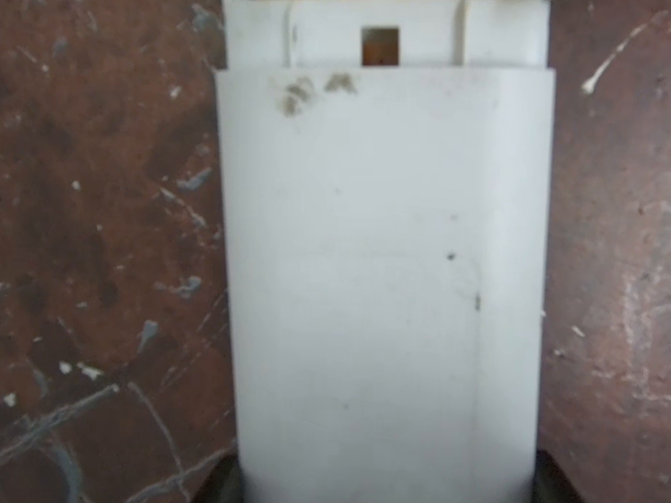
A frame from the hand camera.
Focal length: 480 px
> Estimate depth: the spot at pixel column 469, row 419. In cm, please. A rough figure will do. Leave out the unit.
8
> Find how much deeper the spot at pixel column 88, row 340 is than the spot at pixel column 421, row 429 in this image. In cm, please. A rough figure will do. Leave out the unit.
3
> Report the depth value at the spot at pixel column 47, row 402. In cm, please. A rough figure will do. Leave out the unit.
12
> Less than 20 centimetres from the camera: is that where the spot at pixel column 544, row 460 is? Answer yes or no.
yes
